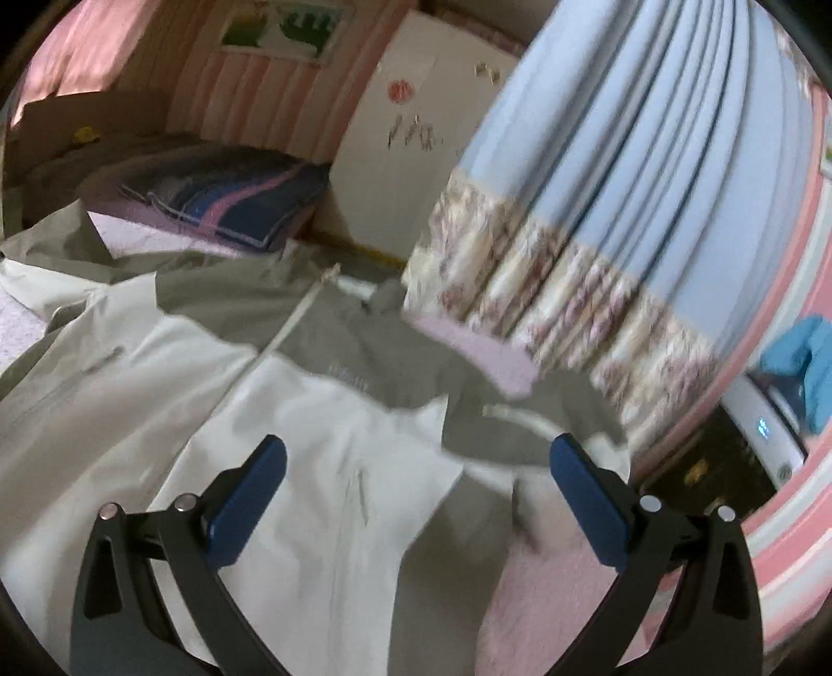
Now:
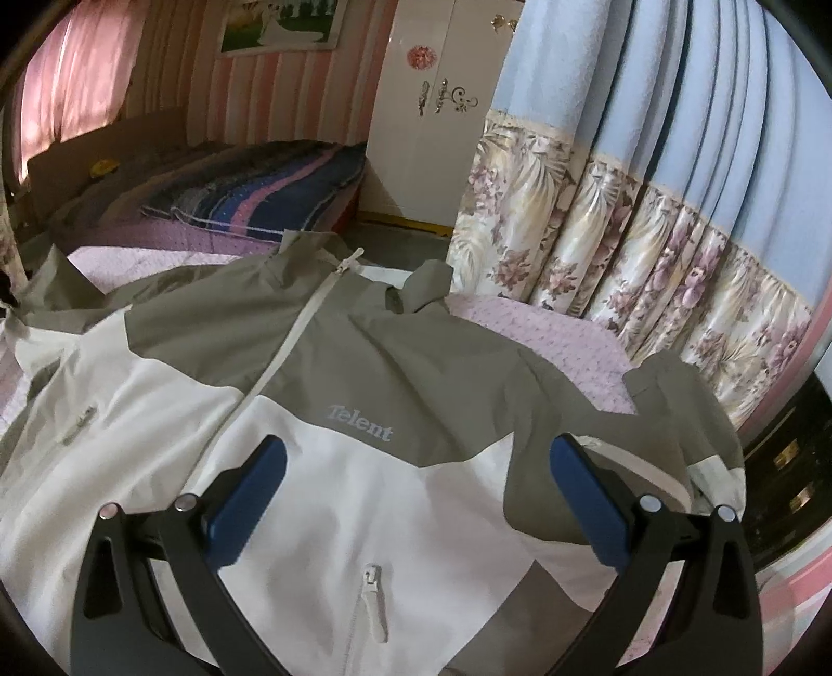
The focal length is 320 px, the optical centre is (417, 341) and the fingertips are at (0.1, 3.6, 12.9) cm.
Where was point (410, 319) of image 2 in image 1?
[377, 319]
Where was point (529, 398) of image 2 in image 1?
[459, 378]
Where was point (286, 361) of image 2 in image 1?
[290, 334]
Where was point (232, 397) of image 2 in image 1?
[250, 353]
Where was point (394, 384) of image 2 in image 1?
[369, 357]
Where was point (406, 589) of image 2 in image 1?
[379, 488]
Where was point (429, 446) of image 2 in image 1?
[393, 398]
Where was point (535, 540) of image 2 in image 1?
[462, 457]
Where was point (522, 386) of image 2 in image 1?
[455, 372]
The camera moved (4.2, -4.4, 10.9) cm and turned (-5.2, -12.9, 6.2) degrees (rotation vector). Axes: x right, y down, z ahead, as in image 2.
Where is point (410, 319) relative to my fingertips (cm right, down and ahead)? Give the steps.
Same point in image 1: (377, 319)
Lens distortion: small
Without the rotation = (377, 319) rotated by (5.2, 12.9, -6.2) degrees = (445, 290)
Disparity in x = 445 - 410 = 35 px
Pixels from centre = 445 - 417 = 28 px
Depth = (focal length × move right - pixels from centre × move ahead) / disparity = (320 × 4.2 - 28 × 10.9) / 35 = (1344 - 305.2) / 35 = 1038.8 / 35 = 29.7 cm
Right of the camera = (x - centre x) × depth / focal length = (410 - 417) × 29.7 / 320 = -0.6 cm
Down from the camera = (y - centre y) × depth / focal length = (319 - 341) × 29.7 / 320 = -2.0 cm
From the fingertips = (right, down, depth) - fingertips = (-0.6, -2.0, 29.7) - (0.1, 3.6, 12.9) = (-0.7, -5.6, 16.8) cm
Between the fingers? no
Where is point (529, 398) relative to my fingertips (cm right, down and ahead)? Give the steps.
Same point in image 1: (459, 378)
Lens distortion: small
Without the rotation = (459, 378) rotated by (5.2, 12.9, -6.2) degrees = (538, 341)
Disparity in y = 341 - 398 = -57 px
Pixels from centre = 341 - 341 = 0 px
Depth = (focal length × move down - pixels from centre × move ahead) / disparity = (320 × (-4.4) - 0 × 10.9) / (-57) = (-1408 - 0) / (-57) = -1408 / (-57) = 24.7 cm
Right of the camera ≈ 9.1 cm
Down from the camera ≈ 4.6 cm
From the fingertips = (right, down, depth) - fingertips = (9.1, 4.6, 24.7) - (0.1, 3.6, 12.9) = (9.0, 1.0, 11.8) cm
Between the fingers? no
